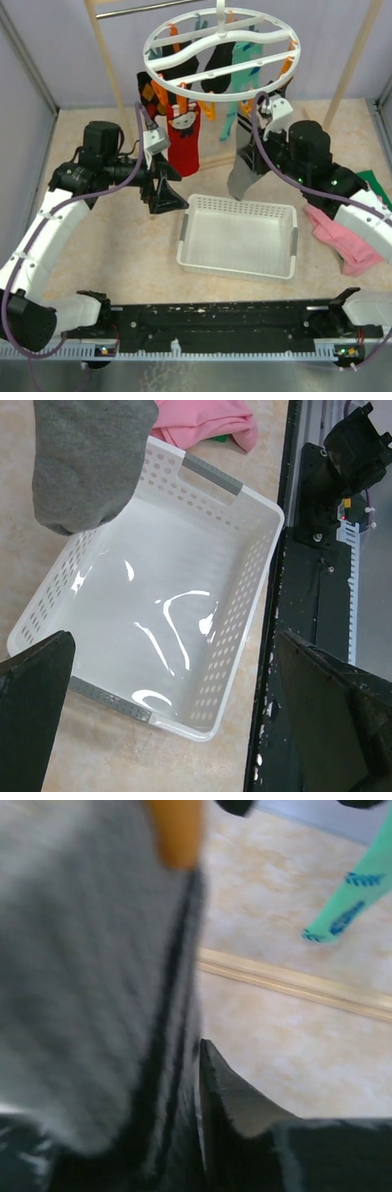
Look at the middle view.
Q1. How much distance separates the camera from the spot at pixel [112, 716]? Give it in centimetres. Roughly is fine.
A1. 38 cm

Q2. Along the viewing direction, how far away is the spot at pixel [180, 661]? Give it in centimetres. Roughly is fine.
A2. 43 cm

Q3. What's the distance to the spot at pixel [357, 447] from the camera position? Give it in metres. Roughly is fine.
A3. 0.46 m

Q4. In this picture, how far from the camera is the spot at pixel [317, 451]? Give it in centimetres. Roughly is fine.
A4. 62 cm

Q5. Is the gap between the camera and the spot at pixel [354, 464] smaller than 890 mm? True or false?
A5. true

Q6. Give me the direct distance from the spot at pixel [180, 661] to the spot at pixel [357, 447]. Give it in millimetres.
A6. 351 mm

